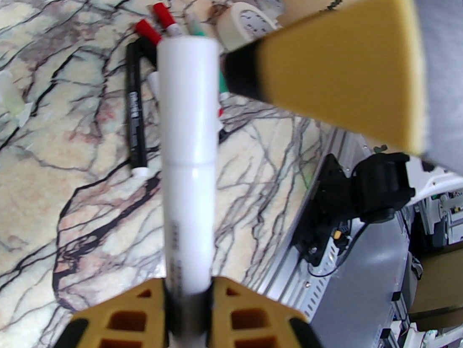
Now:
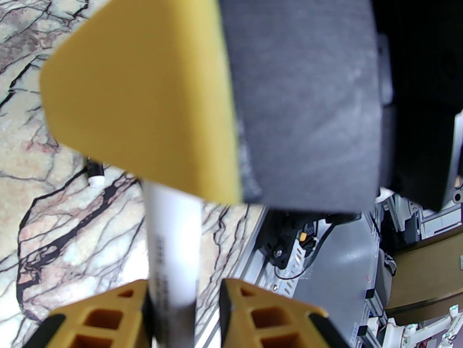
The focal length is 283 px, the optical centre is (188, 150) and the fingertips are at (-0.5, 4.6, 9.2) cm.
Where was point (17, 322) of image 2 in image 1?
[51, 310]
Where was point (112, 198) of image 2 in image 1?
[154, 190]
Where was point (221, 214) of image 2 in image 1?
[260, 209]
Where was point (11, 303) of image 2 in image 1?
[46, 292]
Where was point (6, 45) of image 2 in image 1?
[46, 36]
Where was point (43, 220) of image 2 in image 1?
[84, 209]
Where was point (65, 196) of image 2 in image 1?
[108, 186]
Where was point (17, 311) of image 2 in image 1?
[51, 300]
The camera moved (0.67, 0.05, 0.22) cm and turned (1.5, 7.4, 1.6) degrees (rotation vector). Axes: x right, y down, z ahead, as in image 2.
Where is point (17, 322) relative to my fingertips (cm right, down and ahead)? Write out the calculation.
Same point in image 1: (51, 310)
Lens distortion: too large to triangulate
Depth by eye: about 15.3 cm
Right of the camera: about -13.3 cm
Down from the camera: about 13.4 cm
From the fingertips = (right, down, depth) - fingertips = (-13.3, 13.4, 15.3) - (-0.5, 4.6, 9.2) = (-12.8, 8.8, 6.1) cm
Between the fingers? no
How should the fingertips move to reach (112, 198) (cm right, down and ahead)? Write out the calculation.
Same point in image 1: (154, 190)
Lens distortion: small
Without the rotation = (154, 190) rotated by (-1.5, -7.4, -1.6) degrees = (117, 200)
Shift in x = 117 - 112 = 5 px, too small to triangulate
Depth by eye: about 25.0 cm
Right of the camera: about -6.9 cm
Down from the camera: about 4.4 cm
From the fingertips = (right, down, depth) - fingertips = (-6.9, 4.4, 25.0) - (-0.5, 4.6, 9.2) = (-6.4, -0.2, 15.8) cm
Between the fingers? no
